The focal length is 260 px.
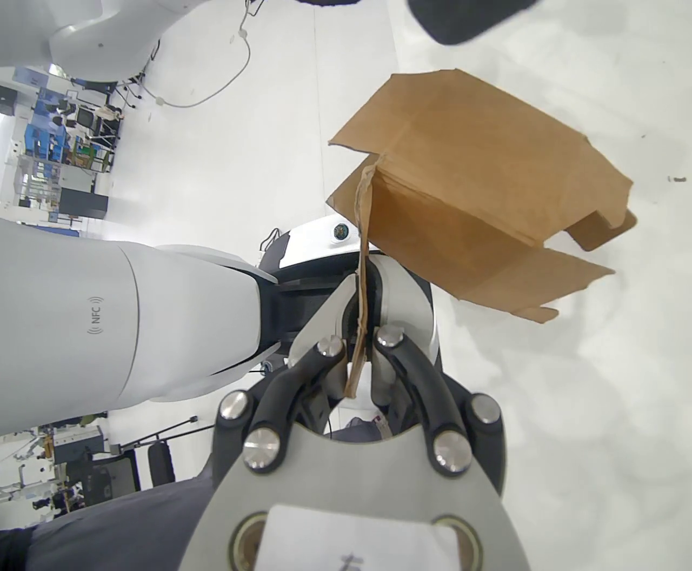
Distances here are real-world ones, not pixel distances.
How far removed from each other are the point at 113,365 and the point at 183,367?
0.081m

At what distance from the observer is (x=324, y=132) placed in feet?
4.638

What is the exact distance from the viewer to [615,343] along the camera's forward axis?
0.201 m

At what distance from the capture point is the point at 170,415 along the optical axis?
2.234 metres

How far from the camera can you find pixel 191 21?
2.665 metres

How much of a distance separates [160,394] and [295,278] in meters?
0.533

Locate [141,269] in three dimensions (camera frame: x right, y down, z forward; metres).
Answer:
(-0.262, -0.008, 0.293)

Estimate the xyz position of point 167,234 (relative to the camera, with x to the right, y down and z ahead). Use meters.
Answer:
(-1.879, -0.400, 2.409)

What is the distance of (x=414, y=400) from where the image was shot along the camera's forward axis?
0.070m

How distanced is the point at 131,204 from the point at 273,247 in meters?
3.409

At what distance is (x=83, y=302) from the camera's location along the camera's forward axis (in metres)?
0.231

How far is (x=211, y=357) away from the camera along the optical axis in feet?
1.170

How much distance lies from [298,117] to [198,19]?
254.3cm

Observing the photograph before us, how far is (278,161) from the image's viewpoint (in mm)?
1618

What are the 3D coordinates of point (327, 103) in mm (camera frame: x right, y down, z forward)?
(-179, -969, 1422)

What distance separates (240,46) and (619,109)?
2822mm

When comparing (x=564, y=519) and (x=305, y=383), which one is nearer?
(x=305, y=383)

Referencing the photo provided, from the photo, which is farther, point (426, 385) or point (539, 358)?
point (539, 358)

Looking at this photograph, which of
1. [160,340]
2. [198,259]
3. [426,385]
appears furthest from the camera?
[198,259]

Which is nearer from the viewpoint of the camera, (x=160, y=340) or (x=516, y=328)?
(x=516, y=328)

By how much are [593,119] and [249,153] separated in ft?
6.569

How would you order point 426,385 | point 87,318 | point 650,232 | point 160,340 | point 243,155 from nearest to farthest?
point 426,385 → point 650,232 → point 87,318 → point 160,340 → point 243,155

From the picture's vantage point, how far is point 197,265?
0.358 metres
